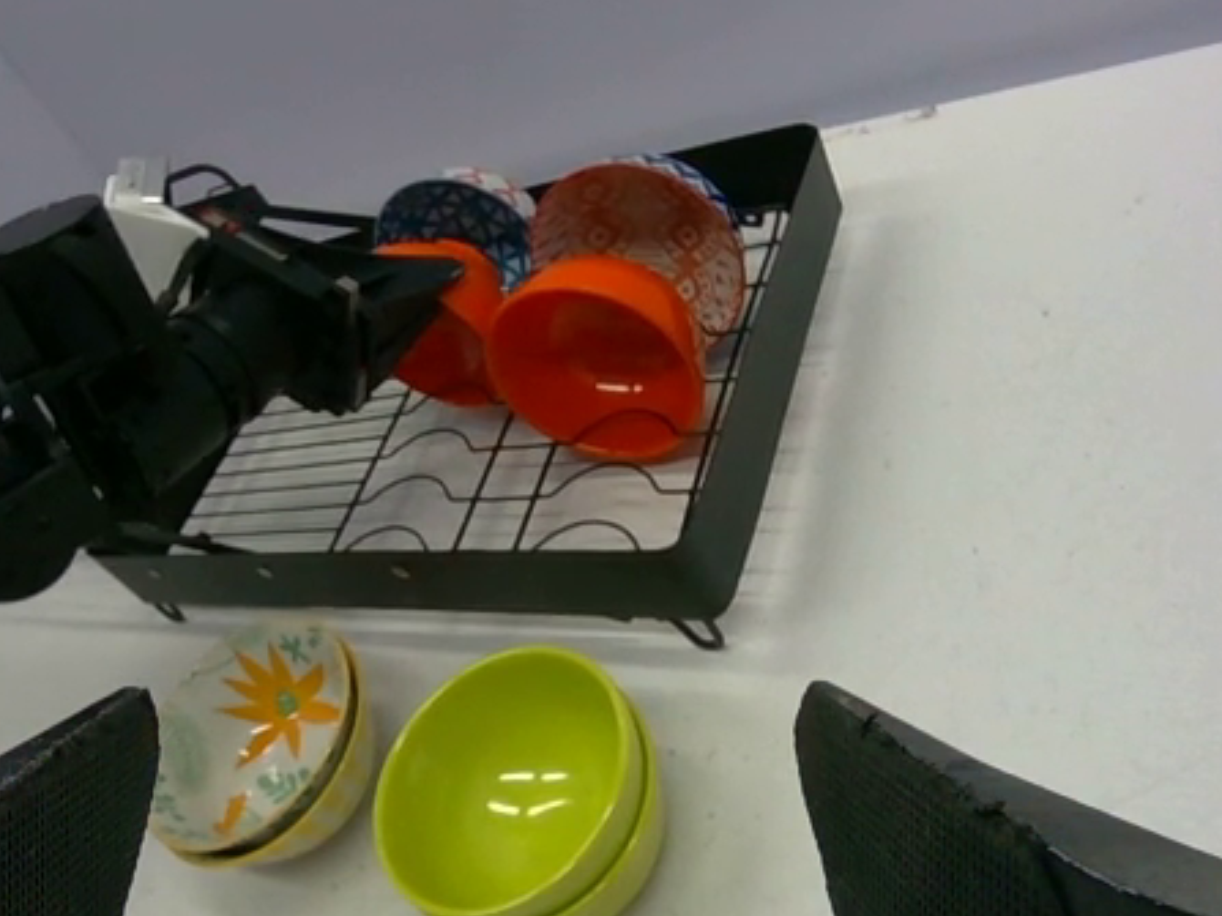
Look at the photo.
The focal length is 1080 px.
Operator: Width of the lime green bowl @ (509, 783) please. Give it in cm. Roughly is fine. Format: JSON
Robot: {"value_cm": 11}
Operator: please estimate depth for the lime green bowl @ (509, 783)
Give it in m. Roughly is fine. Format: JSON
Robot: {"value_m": 0.44}
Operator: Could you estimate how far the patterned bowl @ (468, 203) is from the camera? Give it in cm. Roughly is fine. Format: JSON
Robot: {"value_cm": 61}
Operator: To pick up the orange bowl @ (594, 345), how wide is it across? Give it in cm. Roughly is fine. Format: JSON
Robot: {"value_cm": 10}
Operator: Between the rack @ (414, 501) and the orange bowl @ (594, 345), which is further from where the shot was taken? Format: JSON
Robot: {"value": "rack"}
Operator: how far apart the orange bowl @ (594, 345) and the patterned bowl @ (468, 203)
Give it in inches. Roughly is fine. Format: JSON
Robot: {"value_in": 5}
